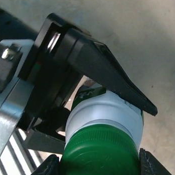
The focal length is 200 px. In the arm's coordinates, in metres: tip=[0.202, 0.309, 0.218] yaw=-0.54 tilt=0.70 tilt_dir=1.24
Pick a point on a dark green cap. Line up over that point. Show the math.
Dark green cap: pixel (99, 170)
Going straight down, the gripper lands at: (99, 163)
Error right in the image ≈ 0.001 m
Error up in the image ≈ -0.002 m
Image right, in the arm's axes = (cos(yaw), sin(yaw)) = (cos(-0.54), sin(-0.54)) = (0.858, -0.514)
Image up, in the arm's axes = (-sin(yaw), cos(yaw)) = (0.514, 0.858)
Move = error right × image right + error up × image up = 0.001 × (0.858, -0.514) + (-0.002) × (0.514, 0.858) = (0.000, -0.002) m
New position = tip + move = (0.202, 0.309) + (0.000, -0.002) = (0.202, 0.307) m
Distance to move = √(0.000² + (-0.002)²) = 0.002 m
Lined up to begin with (within 0.02 m)? 0.002 < 0.02, so yes
